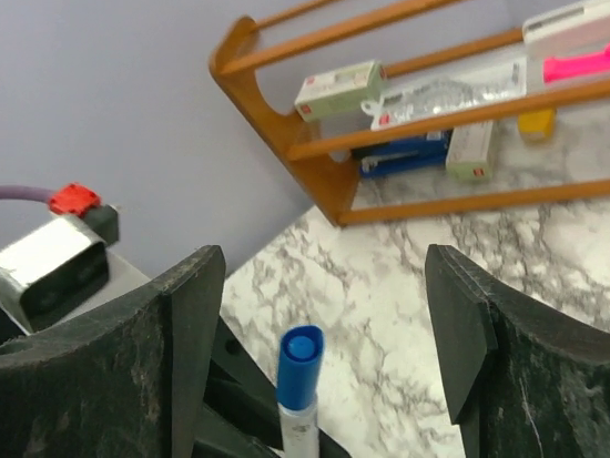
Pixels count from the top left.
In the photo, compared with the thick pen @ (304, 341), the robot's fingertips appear higher.
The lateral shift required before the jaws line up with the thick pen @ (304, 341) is 0.8 cm left.
